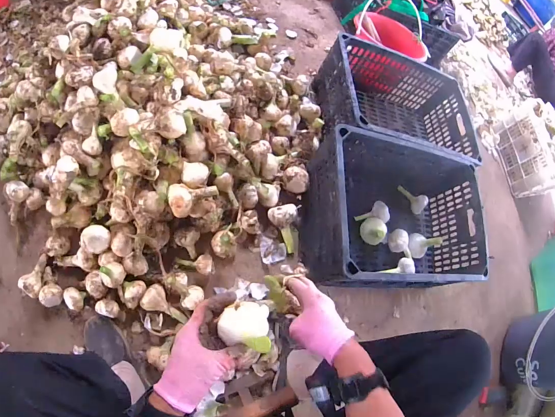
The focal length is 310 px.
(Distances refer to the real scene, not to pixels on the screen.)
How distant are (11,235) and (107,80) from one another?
44.7 centimetres

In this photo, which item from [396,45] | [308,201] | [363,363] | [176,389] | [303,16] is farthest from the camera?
[303,16]

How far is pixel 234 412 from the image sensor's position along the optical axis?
43.5cm

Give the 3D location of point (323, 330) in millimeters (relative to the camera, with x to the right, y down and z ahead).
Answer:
(63, 152, 377)

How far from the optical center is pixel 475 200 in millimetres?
699

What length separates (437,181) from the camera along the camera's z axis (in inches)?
30.81

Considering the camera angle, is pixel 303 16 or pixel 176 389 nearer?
pixel 176 389

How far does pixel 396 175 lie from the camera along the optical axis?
0.81m

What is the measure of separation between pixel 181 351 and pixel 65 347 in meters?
0.46

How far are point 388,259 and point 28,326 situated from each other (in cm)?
90.2

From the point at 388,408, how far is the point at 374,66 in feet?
2.73

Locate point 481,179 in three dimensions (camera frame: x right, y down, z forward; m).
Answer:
(0.878, -0.136, 1.117)

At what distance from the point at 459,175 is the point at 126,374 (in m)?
0.90

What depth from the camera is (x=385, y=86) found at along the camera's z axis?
0.90 m

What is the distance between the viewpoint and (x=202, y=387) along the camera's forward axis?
27.9 cm

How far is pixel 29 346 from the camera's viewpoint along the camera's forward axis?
50.2cm

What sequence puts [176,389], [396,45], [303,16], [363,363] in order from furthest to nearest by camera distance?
1. [303,16]
2. [396,45]
3. [363,363]
4. [176,389]

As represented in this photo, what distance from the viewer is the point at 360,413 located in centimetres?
31.9

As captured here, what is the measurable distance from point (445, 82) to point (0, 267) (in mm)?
1372

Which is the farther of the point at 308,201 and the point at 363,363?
the point at 308,201

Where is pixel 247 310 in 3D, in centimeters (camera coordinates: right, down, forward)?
(-3.1, 11.5, 34.3)

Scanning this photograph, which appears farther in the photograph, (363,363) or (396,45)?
(396,45)

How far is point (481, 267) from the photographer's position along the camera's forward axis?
2.102 feet
